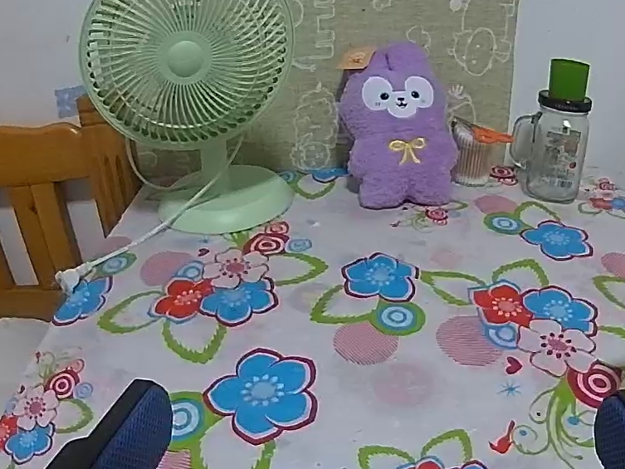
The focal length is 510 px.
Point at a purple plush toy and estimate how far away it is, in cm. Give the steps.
Pixel: (398, 137)
Endpoints: (353, 134), (445, 118)
Apparent size = √((445 − 353)² + (134 − 118)²) = 93 px
True size ≈ 11.7 cm
Depth = focal length × true size ÷ apparent size = 510 × 11.7 ÷ 93 = 64.2 cm
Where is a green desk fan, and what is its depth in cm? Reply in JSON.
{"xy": [189, 70], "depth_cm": 43.1}
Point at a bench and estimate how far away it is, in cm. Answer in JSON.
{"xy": [376, 456], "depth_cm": 31.1}
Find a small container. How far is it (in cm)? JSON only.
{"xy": [473, 158], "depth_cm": 67.7}
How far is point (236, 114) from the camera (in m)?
0.496
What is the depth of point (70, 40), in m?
0.590
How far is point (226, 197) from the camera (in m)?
0.597
